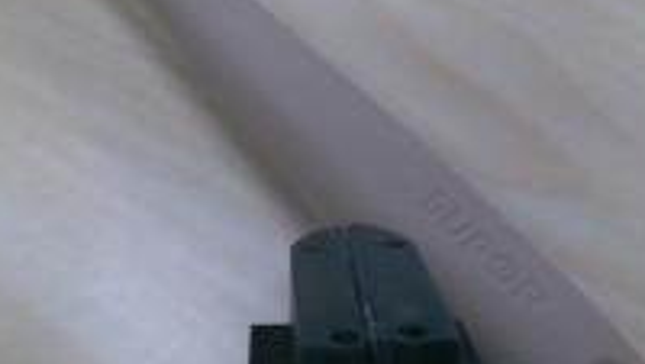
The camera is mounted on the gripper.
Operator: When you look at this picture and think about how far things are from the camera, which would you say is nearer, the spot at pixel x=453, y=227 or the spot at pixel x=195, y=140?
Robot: The spot at pixel x=453, y=227
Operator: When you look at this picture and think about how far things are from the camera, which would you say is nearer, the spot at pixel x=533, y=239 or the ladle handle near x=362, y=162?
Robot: The ladle handle near x=362, y=162
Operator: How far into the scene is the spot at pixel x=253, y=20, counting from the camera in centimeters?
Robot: 11.9 centimeters
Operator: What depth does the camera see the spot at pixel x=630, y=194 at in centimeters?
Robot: 12.4 centimeters
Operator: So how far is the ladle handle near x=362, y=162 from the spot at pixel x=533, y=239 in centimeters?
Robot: 3.9 centimeters
